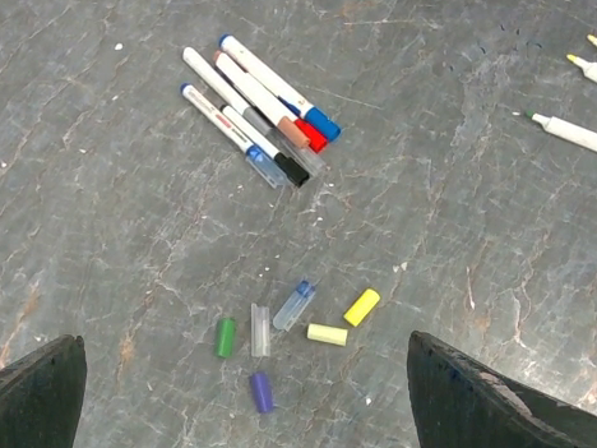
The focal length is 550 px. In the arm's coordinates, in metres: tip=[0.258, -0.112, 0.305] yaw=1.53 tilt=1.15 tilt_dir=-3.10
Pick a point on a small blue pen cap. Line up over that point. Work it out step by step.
Small blue pen cap: pixel (315, 118)
Going straight down, the gripper lands at: (315, 395)
Offset right in the image ≈ 0.010 m
Offset up in the image ≈ 0.231 m
Image right, in the arm's axes = (cos(yaw), sin(yaw)) = (cos(1.53), sin(1.53)) = (0.041, 0.999)
Image up, in the arm's axes = (-sin(yaw), cos(yaw)) = (-0.999, 0.041)
Move = offset right × image right + offset up × image up = 0.010 × (0.041, 0.999) + 0.231 × (-0.999, 0.041) = (-0.230, 0.019) m
Goal = tip + move = (0.258, -0.112) + (-0.230, 0.019) = (0.028, -0.093) m
Distance to move = √((-0.230)² + 0.019²) = 0.231 m
Lined up before the move (within 0.02 m)? 0.231 ≥ 0.02, so no
